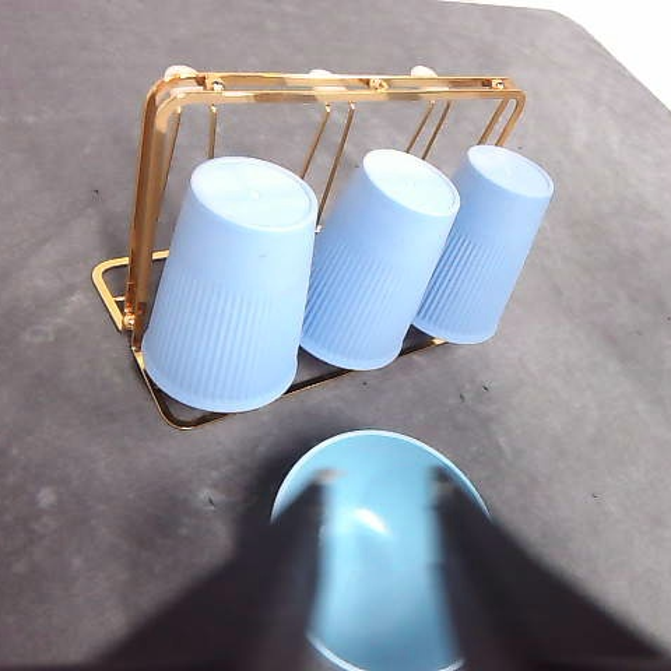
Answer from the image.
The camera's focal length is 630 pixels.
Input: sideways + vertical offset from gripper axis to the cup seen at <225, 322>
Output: 71mm left; 23mm down
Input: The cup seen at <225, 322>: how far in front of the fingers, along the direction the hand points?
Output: ~164mm
